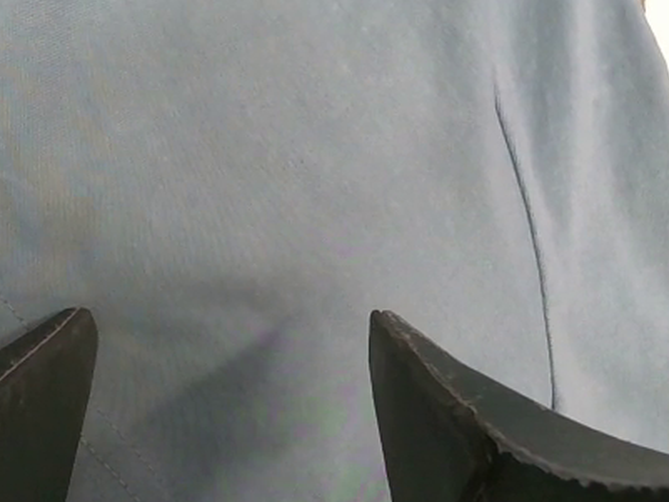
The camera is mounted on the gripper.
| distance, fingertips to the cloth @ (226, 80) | 7 cm |
